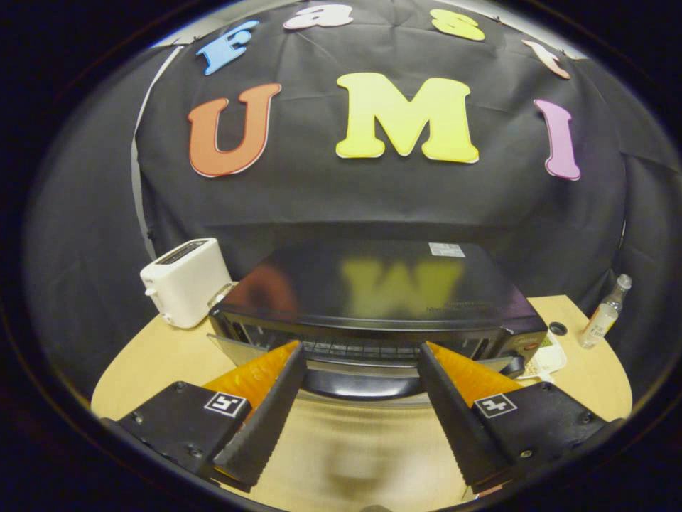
- Of the spot at (x=558, y=273) and the spot at (x=420, y=316), which one is farther from the camera?
- The spot at (x=558, y=273) is deeper.
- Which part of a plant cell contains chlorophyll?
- The chloroplasts
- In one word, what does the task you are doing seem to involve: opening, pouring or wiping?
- Opening
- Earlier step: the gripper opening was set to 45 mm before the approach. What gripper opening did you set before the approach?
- 45 mm
- Find the distance between the spot at (x=298, y=179) and the camera.
- Somewhere near 21.9 inches.
- Does the black glossy toaster oven at (x=374, y=291) fall at a range of less than 4 inches from the camera?
- No
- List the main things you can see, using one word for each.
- Oven, toaster, bottle, letters, table, curtain, gripper
- How far away from the viewer does the spot at (x=379, y=326) sit?
- Its depth is about 6.8 inches.
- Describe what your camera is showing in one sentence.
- Two gripper fingers reach toward a black oven on a light wooden table, with a white toaster on the left, a clear bottle on the right, and colorful letters on a black cloth behind.
